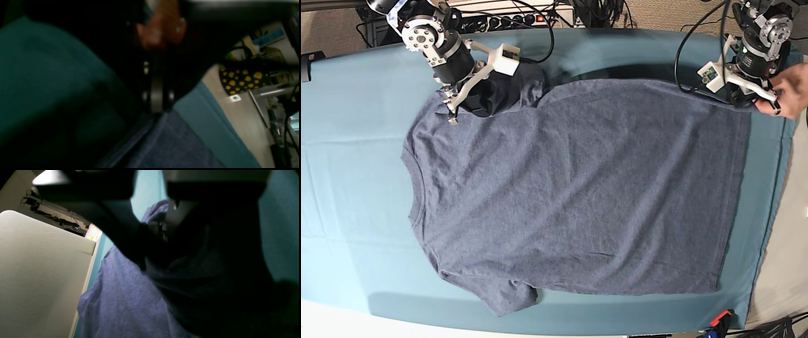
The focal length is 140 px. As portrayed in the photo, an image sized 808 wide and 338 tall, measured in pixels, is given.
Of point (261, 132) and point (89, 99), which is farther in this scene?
point (261, 132)

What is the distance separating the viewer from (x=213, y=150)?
0.23 meters

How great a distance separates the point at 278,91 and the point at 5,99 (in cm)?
84.5

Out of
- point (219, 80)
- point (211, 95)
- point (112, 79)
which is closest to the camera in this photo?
point (112, 79)

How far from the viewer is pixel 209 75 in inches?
13.58

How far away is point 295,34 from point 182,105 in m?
0.70

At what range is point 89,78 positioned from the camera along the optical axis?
0.13 meters

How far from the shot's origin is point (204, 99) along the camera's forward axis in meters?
0.27

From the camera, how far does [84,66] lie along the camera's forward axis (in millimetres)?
129

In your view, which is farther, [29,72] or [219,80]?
[219,80]

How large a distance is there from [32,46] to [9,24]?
2.0cm

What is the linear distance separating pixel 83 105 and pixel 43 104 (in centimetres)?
2.3

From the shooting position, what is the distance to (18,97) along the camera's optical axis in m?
0.10

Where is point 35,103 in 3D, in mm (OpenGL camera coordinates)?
(-71, -13, -100)

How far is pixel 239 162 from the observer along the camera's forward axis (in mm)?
283

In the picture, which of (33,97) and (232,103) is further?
(232,103)

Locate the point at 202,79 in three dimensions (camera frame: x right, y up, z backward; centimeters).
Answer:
(12.0, 0.9, -30.8)

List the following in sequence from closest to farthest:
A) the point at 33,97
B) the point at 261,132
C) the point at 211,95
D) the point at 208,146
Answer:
the point at 33,97, the point at 208,146, the point at 211,95, the point at 261,132

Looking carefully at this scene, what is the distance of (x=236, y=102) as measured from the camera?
428mm

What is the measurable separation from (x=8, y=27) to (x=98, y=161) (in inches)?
4.33

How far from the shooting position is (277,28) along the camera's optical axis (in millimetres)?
860

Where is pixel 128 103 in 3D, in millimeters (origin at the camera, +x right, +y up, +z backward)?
(-22, -21, -145)

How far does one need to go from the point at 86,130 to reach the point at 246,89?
387mm
